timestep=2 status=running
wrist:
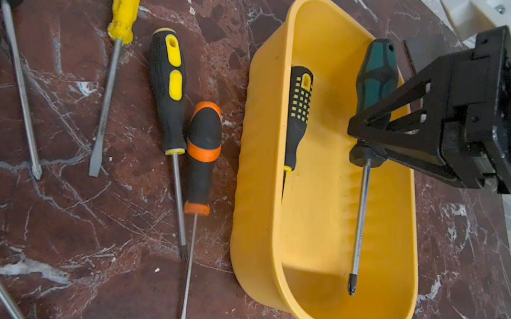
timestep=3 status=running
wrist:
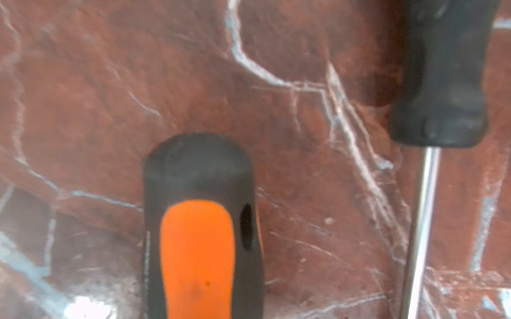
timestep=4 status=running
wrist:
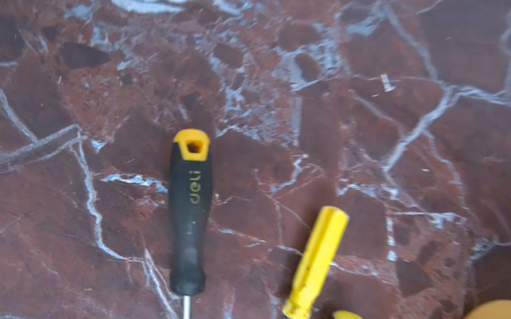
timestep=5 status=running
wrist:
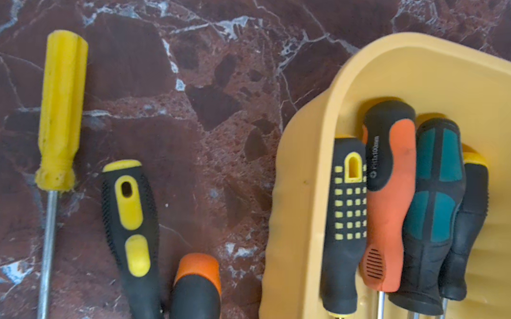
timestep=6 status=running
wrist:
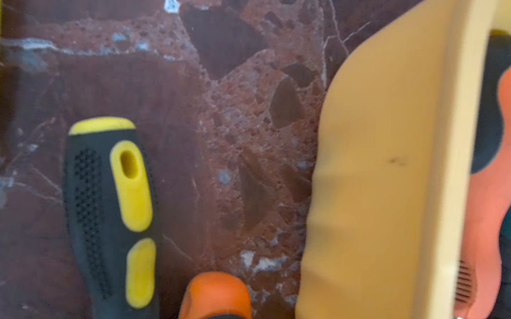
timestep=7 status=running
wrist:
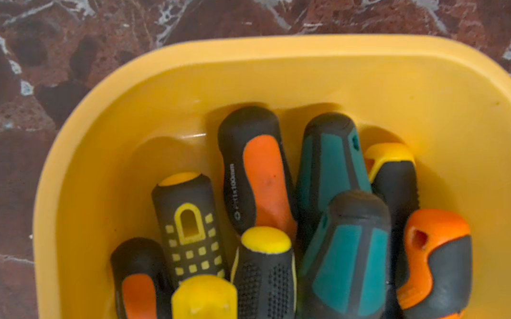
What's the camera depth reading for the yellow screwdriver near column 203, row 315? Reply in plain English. The yellow screwdriver near column 203, row 315 sits about 0.077m away.
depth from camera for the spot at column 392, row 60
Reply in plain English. Around 0.111m.
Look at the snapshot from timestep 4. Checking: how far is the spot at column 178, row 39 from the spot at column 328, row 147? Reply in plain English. Around 0.119m, point to point.
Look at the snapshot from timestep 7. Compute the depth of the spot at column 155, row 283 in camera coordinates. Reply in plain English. Maybe 0.120m.
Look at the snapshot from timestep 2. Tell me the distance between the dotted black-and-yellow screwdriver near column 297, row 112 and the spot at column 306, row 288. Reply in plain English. I get 0.146m.
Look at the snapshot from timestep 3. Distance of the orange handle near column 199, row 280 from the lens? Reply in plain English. It's roughly 0.062m from the lens.
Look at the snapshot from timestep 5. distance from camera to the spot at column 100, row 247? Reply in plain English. About 0.150m from the camera.
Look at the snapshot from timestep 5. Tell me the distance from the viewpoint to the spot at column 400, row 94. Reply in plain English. 0.198m, roughly.
